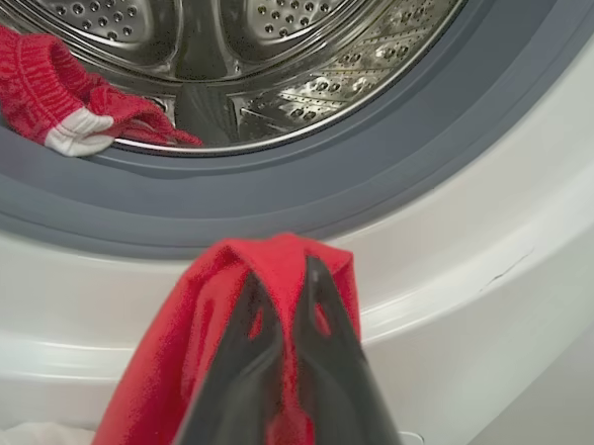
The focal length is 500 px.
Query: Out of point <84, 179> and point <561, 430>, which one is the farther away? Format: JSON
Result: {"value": "point <561, 430>"}
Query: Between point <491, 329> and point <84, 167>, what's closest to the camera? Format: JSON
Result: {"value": "point <84, 167>"}
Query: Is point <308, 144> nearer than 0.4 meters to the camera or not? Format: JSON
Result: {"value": true}
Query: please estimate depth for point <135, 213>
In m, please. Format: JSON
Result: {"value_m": 0.253}
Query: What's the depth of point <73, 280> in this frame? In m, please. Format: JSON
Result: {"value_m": 0.267}
